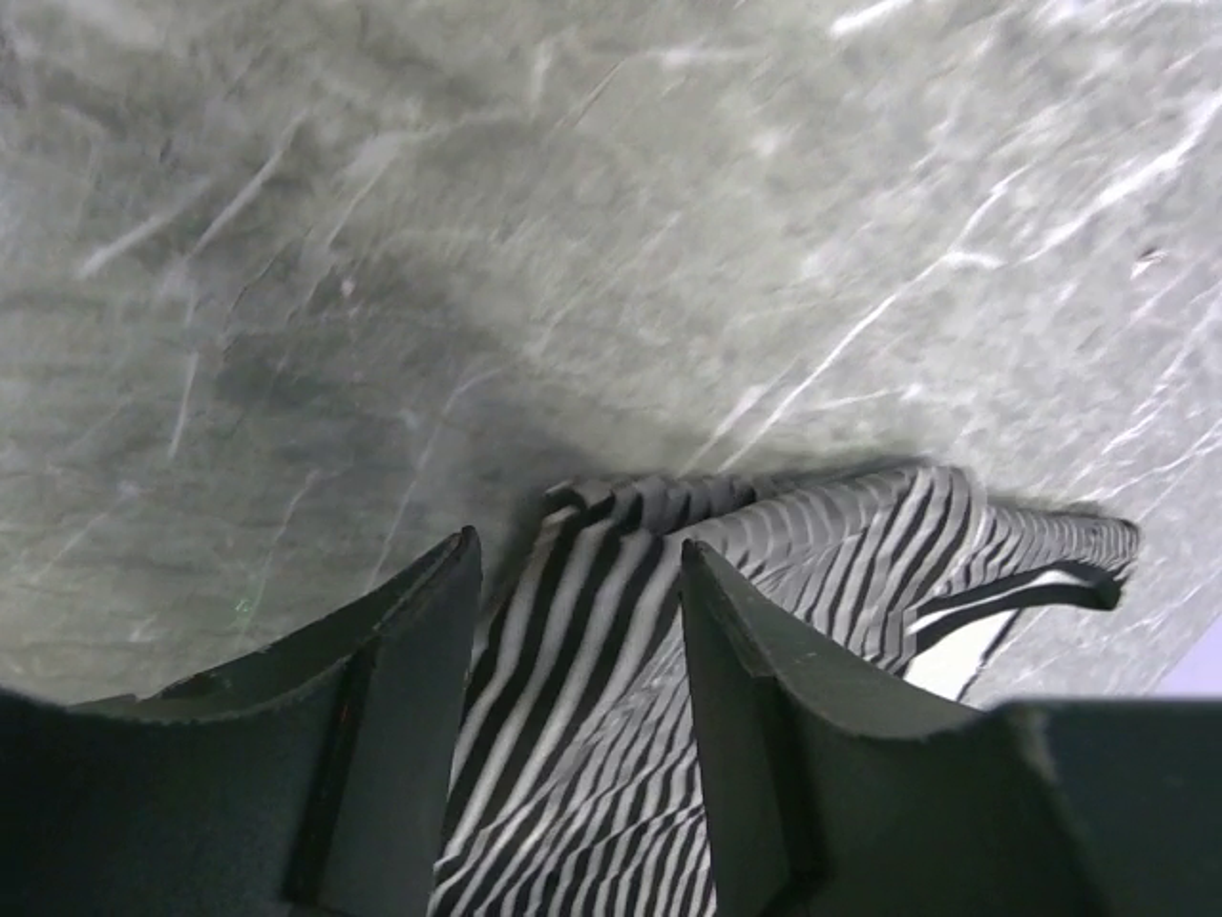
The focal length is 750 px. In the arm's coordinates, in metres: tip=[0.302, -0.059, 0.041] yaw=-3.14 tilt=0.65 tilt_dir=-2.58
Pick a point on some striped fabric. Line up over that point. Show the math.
Striped fabric: at (575, 816)
Going straight down, the gripper lands at: (506, 474)
Offset right in the image ≈ 0.020 m
Offset up in the image ≈ -0.159 m
Image right, in the arm's axes = (cos(yaw), sin(yaw)) = (cos(-3.14), sin(-3.14)) = (-1.000, -0.002)
Image up, in the arm's axes = (-sin(yaw), cos(yaw)) = (0.002, -1.000)
Move = offset right * image right + offset up * image up = 0.020 * (-1.000, -0.002) + (-0.159) * (0.002, -1.000) = (-0.020, 0.159) m
Target = tip + move = (0.302, -0.059) + (-0.020, 0.159) = (0.282, 0.100) m
Distance to move = sqrt((-0.020)^2 + 0.159^2) = 0.160 m
Already lined up (within 0.02 m)? 0.160 >= 0.02, so no
